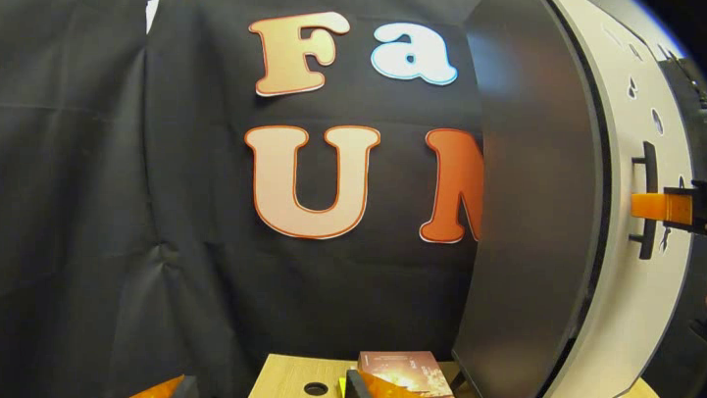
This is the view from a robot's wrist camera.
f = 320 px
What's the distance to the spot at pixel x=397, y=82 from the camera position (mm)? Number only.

780

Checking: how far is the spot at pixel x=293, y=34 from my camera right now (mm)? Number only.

770

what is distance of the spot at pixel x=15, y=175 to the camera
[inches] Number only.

11.6

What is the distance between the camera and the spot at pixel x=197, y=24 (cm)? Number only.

73.4

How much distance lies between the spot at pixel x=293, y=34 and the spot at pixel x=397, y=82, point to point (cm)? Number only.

32.7

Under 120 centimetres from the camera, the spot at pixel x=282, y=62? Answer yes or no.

yes

